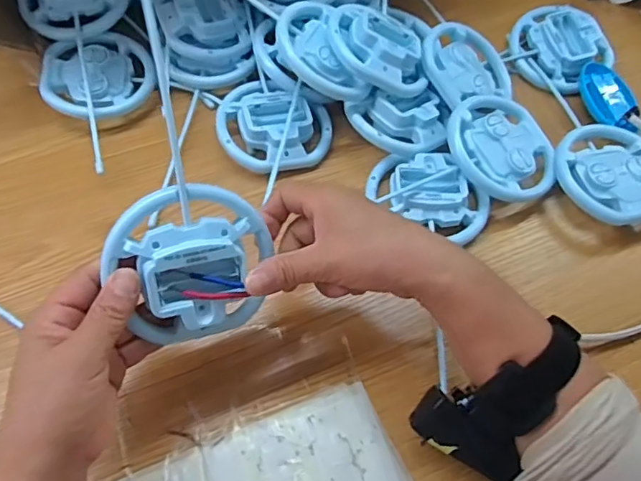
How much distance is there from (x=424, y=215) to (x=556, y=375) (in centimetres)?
18.1

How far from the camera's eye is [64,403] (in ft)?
0.94

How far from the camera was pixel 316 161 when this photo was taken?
502 mm

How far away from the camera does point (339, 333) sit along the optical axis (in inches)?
16.87

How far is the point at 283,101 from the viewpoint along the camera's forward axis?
50.4 centimetres

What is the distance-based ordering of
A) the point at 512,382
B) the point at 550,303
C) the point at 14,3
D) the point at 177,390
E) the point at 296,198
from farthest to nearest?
1. the point at 14,3
2. the point at 550,303
3. the point at 177,390
4. the point at 296,198
5. the point at 512,382

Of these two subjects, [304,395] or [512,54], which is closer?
[304,395]

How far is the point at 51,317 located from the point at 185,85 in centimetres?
29.4

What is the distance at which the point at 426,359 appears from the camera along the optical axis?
0.41 metres

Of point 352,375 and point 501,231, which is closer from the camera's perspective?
point 352,375

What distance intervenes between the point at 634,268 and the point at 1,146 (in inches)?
22.93

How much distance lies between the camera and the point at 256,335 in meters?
0.43

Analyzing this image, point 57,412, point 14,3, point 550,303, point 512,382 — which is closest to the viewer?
point 57,412

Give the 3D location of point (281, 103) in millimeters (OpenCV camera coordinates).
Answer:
(-35, -124, 502)

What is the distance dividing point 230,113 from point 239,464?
0.30 meters

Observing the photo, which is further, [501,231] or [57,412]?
[501,231]

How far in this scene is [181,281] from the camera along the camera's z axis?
1.100 ft

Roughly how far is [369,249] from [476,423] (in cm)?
12.8

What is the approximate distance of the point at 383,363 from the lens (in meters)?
0.42

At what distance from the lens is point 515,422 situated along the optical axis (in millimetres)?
321

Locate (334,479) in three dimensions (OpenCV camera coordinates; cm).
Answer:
(1.0, 16.0, 37.1)

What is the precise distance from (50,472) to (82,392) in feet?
0.14

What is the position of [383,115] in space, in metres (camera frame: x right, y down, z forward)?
(0.056, -0.110, 0.490)
